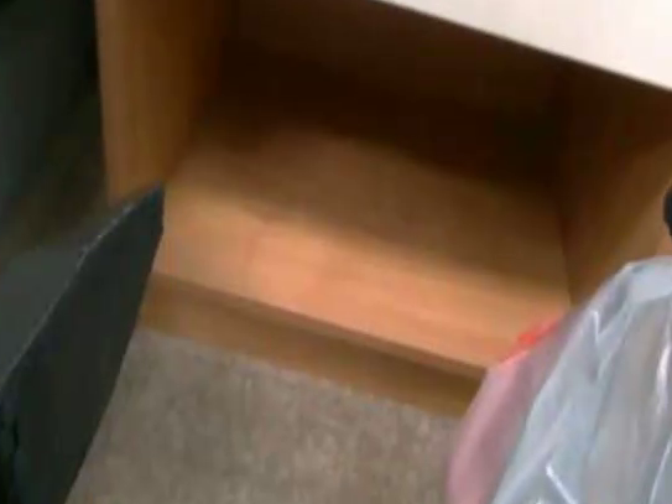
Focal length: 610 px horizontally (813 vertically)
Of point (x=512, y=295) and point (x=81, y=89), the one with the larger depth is point (x=81, y=89).
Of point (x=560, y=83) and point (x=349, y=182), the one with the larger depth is point (x=560, y=83).
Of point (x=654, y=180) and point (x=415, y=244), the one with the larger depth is point (x=415, y=244).
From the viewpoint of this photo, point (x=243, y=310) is 50.8 cm away.
